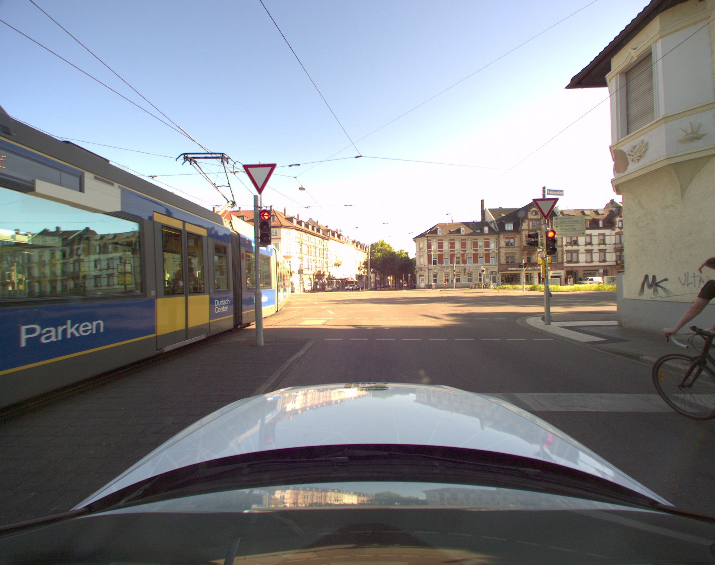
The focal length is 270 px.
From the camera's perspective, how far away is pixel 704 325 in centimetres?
290

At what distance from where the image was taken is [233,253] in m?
7.40

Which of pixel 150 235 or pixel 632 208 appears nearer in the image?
pixel 150 235

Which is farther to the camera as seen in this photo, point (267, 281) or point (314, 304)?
point (314, 304)

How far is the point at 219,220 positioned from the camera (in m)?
7.23

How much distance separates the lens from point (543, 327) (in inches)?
338

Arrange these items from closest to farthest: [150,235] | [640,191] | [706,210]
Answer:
1. [150,235]
2. [706,210]
3. [640,191]

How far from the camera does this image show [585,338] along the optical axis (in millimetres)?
6791

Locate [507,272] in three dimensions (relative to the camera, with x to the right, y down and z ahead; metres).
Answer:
(30.88, -1.67, 57.14)

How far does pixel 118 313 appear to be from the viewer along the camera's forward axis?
3867mm

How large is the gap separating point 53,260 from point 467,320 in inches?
448

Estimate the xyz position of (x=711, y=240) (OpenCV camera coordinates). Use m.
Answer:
(7.35, -0.85, 5.63)

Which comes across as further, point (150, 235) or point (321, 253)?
point (321, 253)

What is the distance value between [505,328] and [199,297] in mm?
8475

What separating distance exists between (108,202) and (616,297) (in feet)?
38.3

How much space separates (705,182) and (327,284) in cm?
7221

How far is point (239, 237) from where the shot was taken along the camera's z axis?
25.5 ft

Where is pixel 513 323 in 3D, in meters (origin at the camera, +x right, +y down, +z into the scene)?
(5.30, 1.48, 9.37)

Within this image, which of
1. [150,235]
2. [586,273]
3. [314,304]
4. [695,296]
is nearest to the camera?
[695,296]

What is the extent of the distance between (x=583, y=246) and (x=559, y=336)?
65.5m

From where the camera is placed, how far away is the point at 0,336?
8.56 ft

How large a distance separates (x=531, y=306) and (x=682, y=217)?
929cm

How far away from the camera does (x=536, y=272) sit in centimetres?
5652
